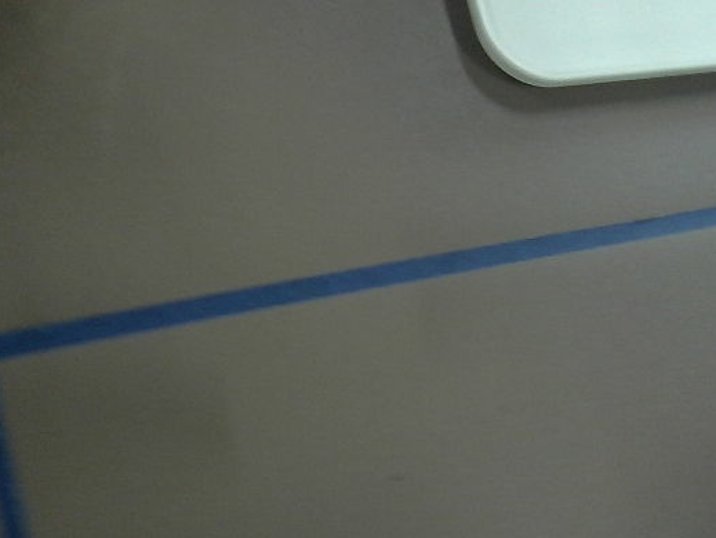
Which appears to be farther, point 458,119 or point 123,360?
point 458,119

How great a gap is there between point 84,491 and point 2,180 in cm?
11.9

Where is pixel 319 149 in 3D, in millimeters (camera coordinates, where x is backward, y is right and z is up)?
(-275, -16, 51)

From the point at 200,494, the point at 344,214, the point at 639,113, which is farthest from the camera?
the point at 639,113

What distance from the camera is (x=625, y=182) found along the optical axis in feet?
1.01

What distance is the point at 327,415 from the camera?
25.4cm

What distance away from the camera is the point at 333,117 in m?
0.28

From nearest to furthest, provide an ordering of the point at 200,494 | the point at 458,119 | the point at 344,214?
1. the point at 200,494
2. the point at 344,214
3. the point at 458,119

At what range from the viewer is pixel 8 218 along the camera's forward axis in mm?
242

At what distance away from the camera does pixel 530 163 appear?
0.30 metres

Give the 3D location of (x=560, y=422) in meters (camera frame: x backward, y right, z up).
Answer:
(-0.278, 0.089, -0.067)

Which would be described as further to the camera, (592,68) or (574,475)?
(592,68)

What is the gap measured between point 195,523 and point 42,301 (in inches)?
3.92

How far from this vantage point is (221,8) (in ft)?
0.91

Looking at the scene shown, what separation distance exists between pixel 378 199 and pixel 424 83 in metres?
0.06

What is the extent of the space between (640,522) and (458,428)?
9.5 centimetres

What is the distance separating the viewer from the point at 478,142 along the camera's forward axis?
0.29 metres

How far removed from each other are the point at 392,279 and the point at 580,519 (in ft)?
0.43

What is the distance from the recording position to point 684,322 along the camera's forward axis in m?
0.30

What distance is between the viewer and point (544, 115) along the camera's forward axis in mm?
304

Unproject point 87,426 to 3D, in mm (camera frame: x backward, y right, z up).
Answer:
(-235, -98, -58)

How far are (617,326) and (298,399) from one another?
5.92 inches

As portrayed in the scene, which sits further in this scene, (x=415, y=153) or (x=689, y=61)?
(x=689, y=61)
